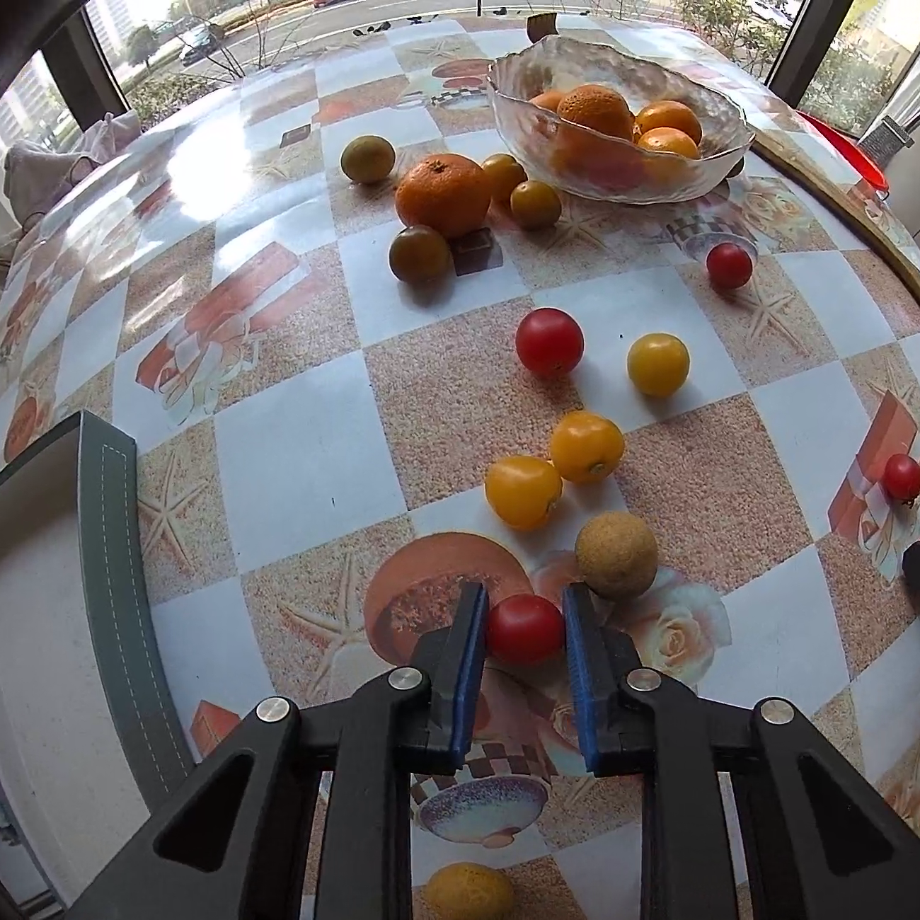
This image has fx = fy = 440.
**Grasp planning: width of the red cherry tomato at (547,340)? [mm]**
22

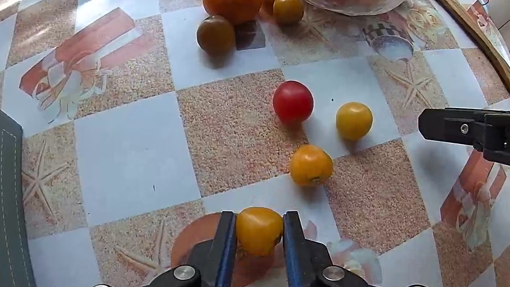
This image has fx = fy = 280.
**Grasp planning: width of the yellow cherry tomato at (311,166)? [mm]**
22

